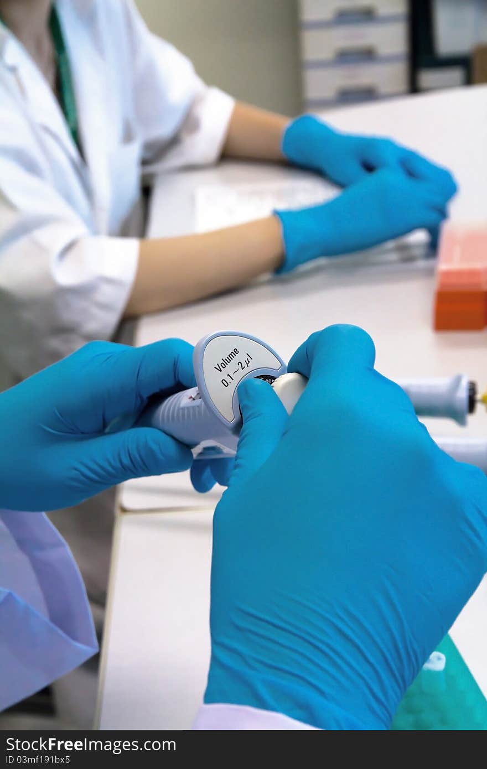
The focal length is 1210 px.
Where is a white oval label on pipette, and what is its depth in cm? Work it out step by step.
Position in the image: (232, 368)
Opposite edges: (208, 394), (256, 340)
Size in pixels = sqrt((256 - 208)**2 + (394 - 340)**2) = 72 px
Real size ~ 4.3 cm
Depth = focal length * real size / size in pixels = 1210 * 4.3 / 72 = 72.3 cm
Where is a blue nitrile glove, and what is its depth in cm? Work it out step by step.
Position in the image: (355, 155)
Opposite edges: (282, 138), (453, 179)
Size in pixels = sqrt((453 - 282)**2 + (179 - 138)**2) = 176 px
Real size ~ 17.9 cm
Depth = focal length * real size / size in pixels = 1210 * 17.9 / 176 = 123.1 cm
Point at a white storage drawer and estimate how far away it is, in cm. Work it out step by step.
Position in the image: (354, 82)
Opposite edges: (304, 88), (407, 76)
Size in pixels = sqrt((407 - 304)**2 + (88 - 76)**2) = 104 px
Real size ~ 18.5 cm
Depth = focal length * real size / size in pixels = 1210 * 18.5 / 104 = 215.2 cm
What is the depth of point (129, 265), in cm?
105.0
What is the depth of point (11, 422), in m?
0.777
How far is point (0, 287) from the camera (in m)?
1.004
